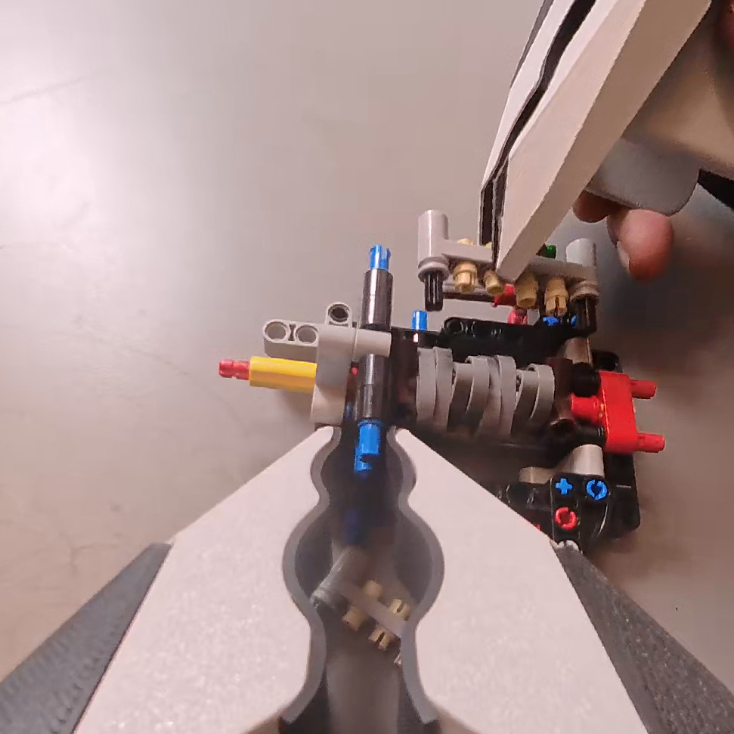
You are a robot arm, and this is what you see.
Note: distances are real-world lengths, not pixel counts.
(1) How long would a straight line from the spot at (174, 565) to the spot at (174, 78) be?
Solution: Estimated: 0.196 meters.
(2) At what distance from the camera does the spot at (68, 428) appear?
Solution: Somewhere near 0.158 meters.
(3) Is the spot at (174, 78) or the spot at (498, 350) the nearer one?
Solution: Pretty sure it's the spot at (498, 350).
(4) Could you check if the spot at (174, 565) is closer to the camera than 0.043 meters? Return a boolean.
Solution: false
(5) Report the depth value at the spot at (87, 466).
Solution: It's roughly 0.153 meters from the lens.
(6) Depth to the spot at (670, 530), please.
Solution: 0.170 meters.
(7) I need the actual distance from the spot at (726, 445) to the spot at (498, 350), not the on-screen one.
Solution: Estimated: 0.090 meters.
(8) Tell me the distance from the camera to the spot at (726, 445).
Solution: Estimated at 0.189 meters.
